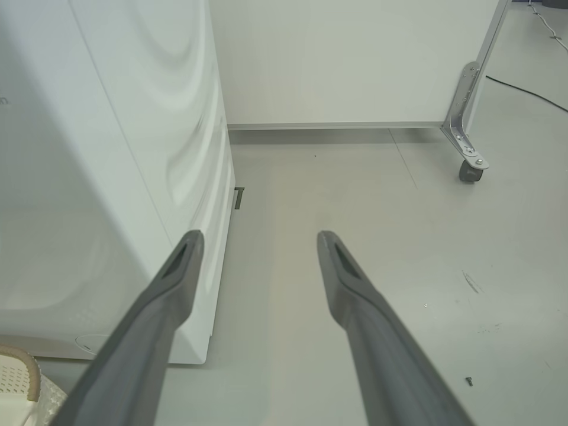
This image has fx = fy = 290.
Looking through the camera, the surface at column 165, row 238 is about 27.5 cm away.
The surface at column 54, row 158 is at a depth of 15.1 cm.
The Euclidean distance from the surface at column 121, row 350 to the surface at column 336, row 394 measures 44.9 cm.
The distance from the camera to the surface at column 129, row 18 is 20.3 cm.
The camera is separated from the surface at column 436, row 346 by 48.8 cm.
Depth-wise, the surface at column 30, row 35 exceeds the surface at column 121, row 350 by 5.8 cm.
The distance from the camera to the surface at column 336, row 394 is 42.5 cm.
